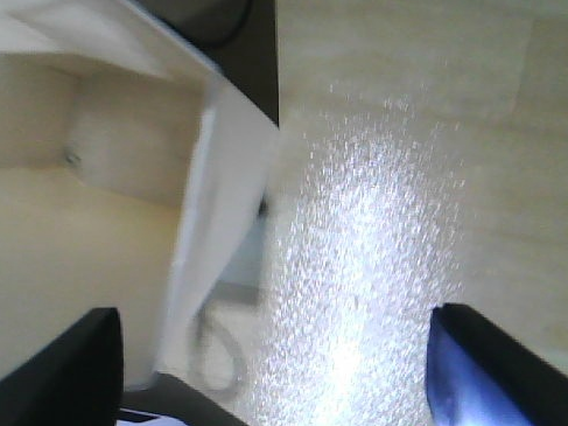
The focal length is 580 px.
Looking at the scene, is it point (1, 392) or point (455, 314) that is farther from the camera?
point (455, 314)

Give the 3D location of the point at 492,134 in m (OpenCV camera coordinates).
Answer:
(0.274, -0.103, 0.765)

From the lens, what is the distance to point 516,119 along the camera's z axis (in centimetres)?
79.3

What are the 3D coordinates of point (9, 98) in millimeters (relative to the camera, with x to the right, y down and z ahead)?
(-309, -129, 654)

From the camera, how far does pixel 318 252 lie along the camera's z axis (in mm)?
743

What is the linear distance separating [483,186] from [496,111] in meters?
0.14

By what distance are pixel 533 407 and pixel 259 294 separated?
2.241 ft

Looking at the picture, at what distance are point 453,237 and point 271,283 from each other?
23.6 centimetres

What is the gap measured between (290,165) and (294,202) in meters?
0.05

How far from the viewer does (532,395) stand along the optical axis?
8.4 centimetres

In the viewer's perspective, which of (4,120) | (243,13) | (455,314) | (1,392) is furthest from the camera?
(243,13)

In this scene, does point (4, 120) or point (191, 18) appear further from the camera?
point (191, 18)

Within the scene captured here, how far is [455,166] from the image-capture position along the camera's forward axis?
27.67 inches

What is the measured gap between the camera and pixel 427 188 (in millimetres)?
737

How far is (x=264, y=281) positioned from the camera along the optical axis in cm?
75.4

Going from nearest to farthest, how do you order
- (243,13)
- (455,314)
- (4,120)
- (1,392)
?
(1,392), (455,314), (4,120), (243,13)

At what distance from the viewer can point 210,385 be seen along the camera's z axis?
0.78 meters

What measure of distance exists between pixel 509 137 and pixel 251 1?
0.40m

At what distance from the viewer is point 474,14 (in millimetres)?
736

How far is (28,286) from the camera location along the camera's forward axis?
451mm

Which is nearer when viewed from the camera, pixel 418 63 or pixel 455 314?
pixel 455 314

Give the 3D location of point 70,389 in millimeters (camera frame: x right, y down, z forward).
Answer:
(-34, 28, 93)

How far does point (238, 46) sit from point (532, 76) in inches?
15.12
